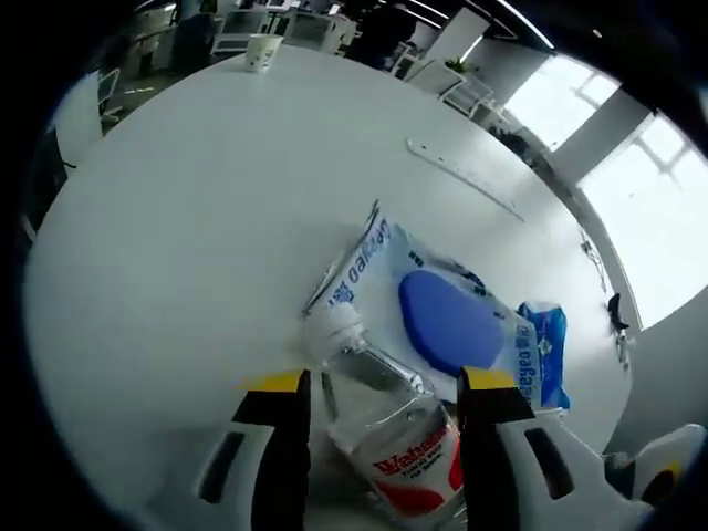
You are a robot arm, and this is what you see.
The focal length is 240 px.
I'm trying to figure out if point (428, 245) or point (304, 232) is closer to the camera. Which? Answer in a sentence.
From the camera's viewpoint, the closer of point (428, 245) and point (304, 232) is point (304, 232).
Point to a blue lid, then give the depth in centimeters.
(449, 320), 17 cm
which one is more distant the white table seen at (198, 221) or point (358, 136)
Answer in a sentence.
Of the two, the white table seen at (198, 221) and point (358, 136), the farther is point (358, 136).
